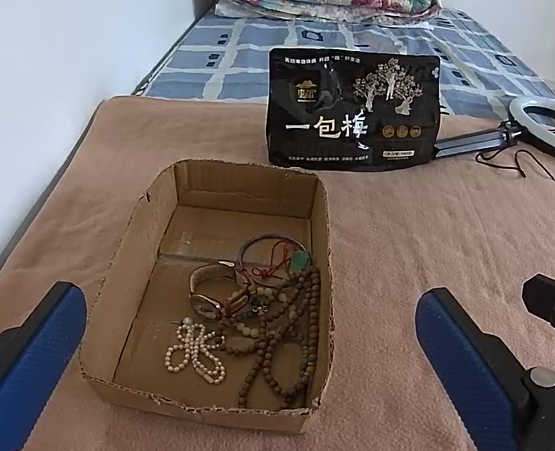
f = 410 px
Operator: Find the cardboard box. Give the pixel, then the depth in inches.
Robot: [218, 279], 15.3 inches
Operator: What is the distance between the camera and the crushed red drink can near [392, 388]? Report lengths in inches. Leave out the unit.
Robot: can't see any crushed red drink can
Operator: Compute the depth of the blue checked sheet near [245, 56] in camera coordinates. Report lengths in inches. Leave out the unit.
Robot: 33.8
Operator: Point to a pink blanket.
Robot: [411, 259]
